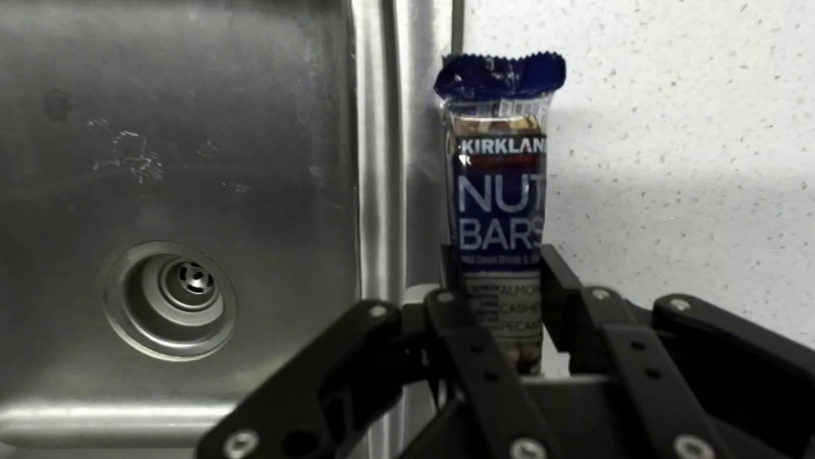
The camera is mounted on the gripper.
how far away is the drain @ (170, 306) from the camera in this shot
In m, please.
approximately 0.448 m
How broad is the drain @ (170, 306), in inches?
approximately 4.6 in
